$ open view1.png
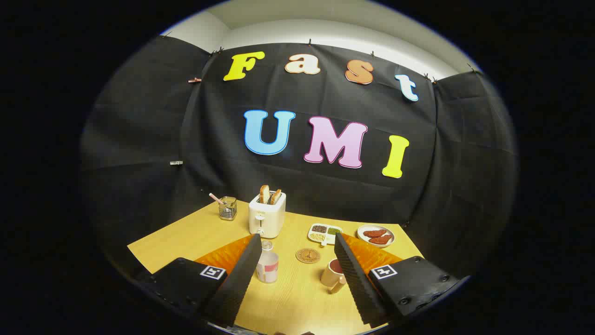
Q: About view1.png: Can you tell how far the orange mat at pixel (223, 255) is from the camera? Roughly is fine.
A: Roughly 4 inches.
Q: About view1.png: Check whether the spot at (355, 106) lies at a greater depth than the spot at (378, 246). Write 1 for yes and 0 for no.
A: 1
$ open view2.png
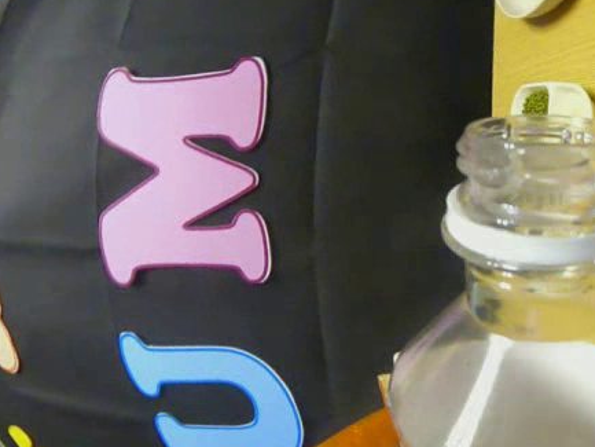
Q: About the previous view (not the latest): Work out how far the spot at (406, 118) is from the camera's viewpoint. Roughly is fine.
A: Roughly 31 inches.
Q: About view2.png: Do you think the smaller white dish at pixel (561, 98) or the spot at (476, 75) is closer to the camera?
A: The smaller white dish at pixel (561, 98).
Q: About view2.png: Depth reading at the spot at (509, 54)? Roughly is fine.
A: Roughly 17 inches.
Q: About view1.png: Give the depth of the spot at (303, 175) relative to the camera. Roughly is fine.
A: Roughly 34 inches.
